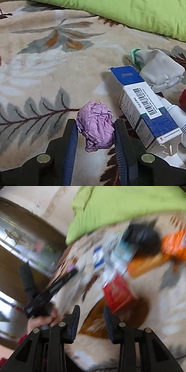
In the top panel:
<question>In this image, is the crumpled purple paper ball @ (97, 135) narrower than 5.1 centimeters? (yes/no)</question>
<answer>yes</answer>
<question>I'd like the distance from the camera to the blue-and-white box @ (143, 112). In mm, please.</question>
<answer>169</answer>
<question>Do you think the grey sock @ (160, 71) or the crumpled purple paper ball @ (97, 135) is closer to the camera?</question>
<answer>crumpled purple paper ball</answer>
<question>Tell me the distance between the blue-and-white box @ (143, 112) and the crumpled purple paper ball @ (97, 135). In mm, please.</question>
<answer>81</answer>
